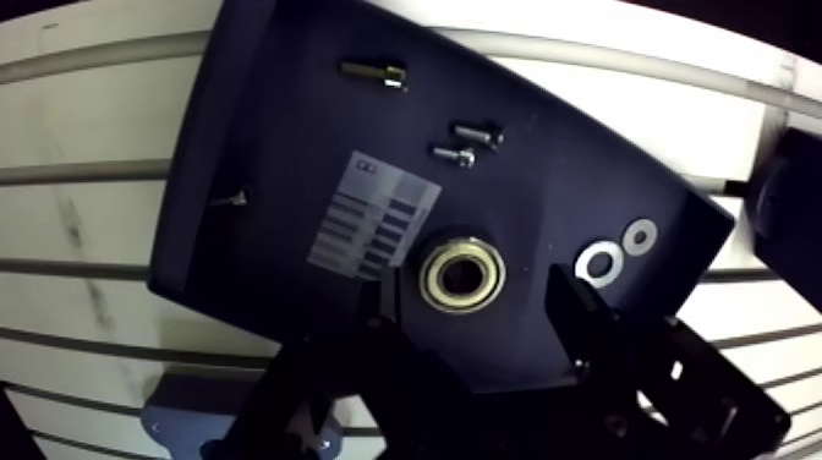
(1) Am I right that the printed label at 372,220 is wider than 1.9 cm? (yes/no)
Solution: yes
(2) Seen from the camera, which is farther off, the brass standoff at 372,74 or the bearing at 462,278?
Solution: the bearing
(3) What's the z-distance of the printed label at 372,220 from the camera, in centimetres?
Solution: 18.1 cm
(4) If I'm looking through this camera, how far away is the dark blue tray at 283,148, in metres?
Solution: 0.167 m
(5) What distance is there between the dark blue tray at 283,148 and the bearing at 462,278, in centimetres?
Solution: 8.6 cm
